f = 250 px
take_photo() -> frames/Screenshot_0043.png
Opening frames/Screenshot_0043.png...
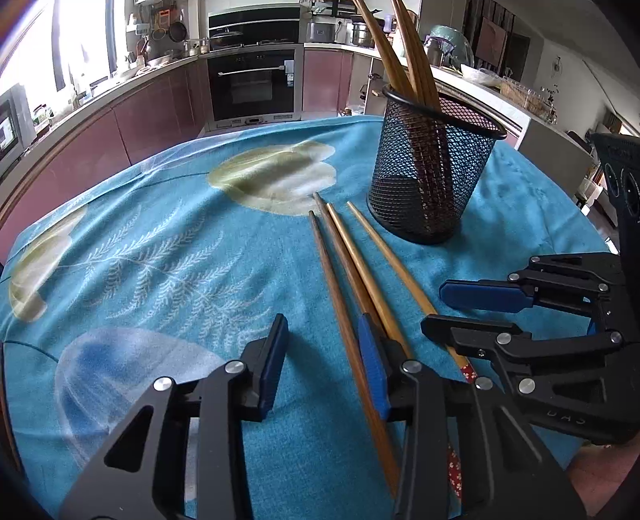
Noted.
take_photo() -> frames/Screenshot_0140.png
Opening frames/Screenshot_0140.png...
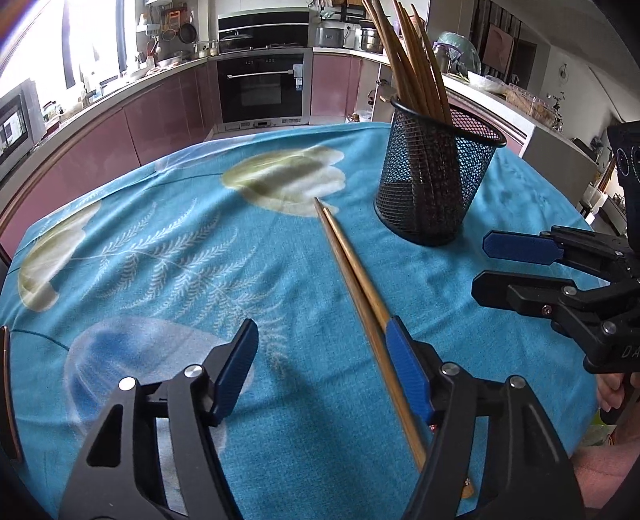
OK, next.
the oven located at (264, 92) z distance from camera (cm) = 182
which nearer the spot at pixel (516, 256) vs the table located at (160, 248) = spot at pixel (516, 256)
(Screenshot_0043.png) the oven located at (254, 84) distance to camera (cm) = 172
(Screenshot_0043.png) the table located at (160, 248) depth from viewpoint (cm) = 15
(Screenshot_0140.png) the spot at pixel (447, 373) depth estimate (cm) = 7
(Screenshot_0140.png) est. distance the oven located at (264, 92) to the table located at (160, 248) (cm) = 226
